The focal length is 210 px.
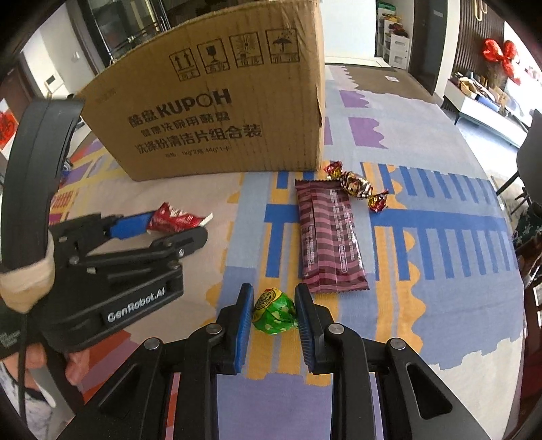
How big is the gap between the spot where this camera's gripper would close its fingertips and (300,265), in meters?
0.029

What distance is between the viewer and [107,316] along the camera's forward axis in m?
0.059

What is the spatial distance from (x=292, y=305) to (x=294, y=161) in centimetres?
12.1

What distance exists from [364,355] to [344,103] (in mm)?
298

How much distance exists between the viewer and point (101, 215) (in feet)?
0.691

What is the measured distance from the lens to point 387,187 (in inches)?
6.59

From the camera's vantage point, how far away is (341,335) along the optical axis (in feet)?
0.225

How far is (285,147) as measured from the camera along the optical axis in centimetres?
15.9

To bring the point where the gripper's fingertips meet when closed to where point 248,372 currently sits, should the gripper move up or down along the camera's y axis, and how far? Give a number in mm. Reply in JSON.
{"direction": "down", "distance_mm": 56}

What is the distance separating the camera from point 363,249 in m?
0.145

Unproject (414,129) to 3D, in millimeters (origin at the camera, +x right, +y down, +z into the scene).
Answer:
(184, -135, 202)

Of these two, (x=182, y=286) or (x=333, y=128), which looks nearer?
(x=182, y=286)

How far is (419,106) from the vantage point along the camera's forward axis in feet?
0.755

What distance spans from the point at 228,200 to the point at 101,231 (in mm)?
115

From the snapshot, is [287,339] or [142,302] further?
[287,339]

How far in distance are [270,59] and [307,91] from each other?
0.105ft

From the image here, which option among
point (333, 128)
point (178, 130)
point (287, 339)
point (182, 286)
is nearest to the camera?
point (182, 286)

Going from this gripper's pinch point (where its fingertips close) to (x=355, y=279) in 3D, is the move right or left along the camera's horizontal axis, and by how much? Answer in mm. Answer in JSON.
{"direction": "right", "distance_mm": 54}

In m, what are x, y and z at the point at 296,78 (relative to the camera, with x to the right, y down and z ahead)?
(0.014, -0.095, 0.101)

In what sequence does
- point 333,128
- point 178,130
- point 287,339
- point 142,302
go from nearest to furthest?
point 142,302, point 287,339, point 178,130, point 333,128

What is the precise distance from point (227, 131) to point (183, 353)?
0.151 m

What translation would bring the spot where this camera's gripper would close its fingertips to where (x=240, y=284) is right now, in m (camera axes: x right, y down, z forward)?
(-0.025, 0.000, 0.017)

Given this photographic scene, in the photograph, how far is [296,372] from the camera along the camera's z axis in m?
0.113

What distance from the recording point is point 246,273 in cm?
15.0

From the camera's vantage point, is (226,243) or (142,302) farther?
(226,243)

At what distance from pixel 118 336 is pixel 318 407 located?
0.582ft

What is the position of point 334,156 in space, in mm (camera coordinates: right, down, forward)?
(60, -77, 192)
